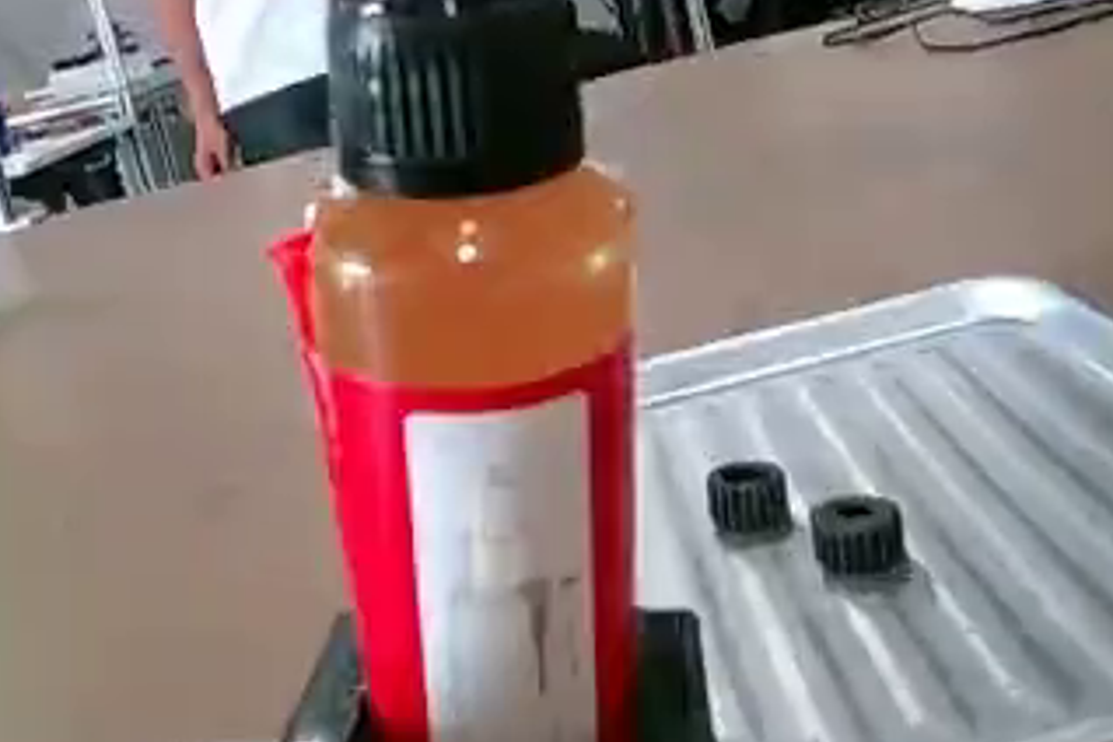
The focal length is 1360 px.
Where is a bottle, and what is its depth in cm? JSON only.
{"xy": [474, 246], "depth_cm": 11.2}
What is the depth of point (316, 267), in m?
0.12
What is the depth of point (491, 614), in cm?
12.2
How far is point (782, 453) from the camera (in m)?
0.40
